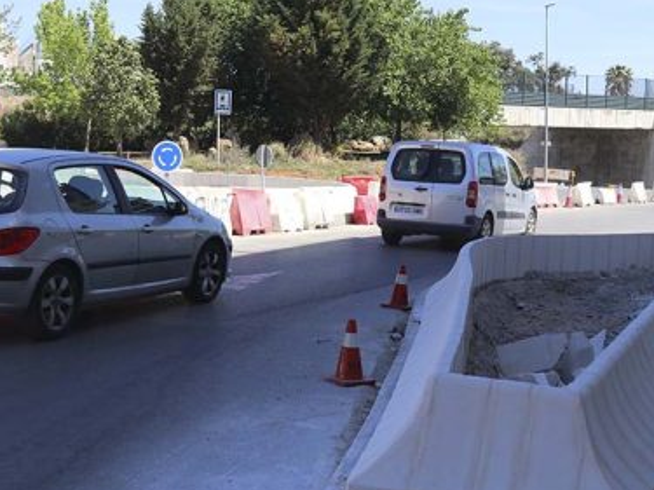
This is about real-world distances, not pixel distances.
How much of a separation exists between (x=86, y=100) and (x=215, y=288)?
3977 centimetres

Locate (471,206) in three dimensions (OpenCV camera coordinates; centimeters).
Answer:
(240, -64, 1794)

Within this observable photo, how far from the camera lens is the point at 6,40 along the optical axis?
44372 millimetres

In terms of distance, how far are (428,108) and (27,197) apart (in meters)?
44.8

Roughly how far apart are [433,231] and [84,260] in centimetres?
956

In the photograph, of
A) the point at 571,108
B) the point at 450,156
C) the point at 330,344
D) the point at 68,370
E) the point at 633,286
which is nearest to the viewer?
the point at 68,370

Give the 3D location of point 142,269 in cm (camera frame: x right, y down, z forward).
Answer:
(-178, 23, 1023)

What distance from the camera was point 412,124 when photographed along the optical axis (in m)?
54.7

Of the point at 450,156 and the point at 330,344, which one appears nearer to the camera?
the point at 330,344

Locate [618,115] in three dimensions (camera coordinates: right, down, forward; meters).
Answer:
(18.46, -8.20, 68.95)

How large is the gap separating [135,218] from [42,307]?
1.53 meters

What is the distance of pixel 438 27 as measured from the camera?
2135 inches

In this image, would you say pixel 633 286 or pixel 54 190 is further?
pixel 633 286

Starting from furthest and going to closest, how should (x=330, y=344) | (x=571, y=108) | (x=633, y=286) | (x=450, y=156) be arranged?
(x=571, y=108) > (x=450, y=156) > (x=633, y=286) > (x=330, y=344)

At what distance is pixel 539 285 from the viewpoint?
13027 millimetres

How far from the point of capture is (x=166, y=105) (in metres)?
52.2

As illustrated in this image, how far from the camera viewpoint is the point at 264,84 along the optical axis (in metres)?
54.1

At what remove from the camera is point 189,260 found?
11025 millimetres

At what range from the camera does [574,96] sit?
67046mm

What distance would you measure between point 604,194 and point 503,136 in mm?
28055

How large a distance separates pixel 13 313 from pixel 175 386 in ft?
6.24

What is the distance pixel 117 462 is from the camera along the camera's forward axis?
19.4ft
